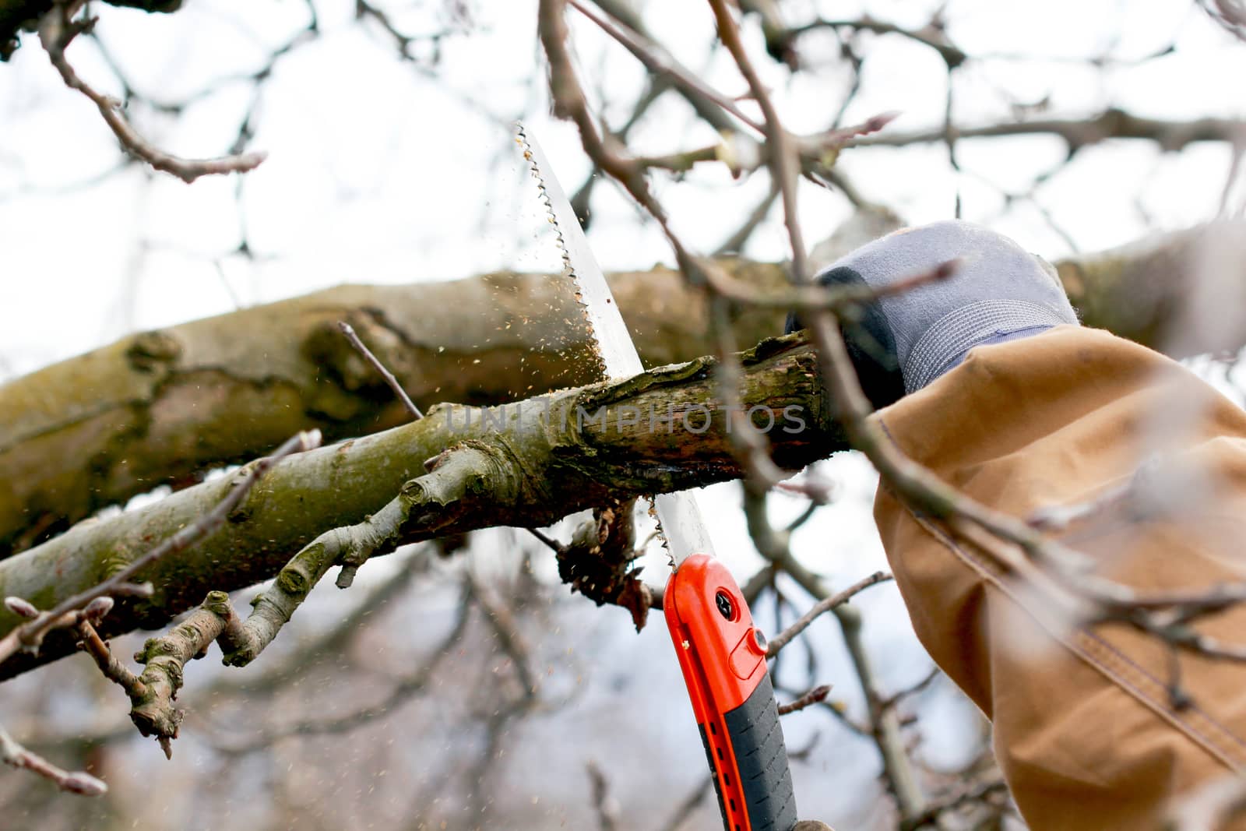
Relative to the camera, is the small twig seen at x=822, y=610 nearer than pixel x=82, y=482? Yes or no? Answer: Yes
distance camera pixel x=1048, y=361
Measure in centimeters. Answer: The depth is 38.4 cm.
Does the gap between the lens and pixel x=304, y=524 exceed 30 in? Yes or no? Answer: No
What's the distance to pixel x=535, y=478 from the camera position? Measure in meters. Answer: Roughly 0.503 m.
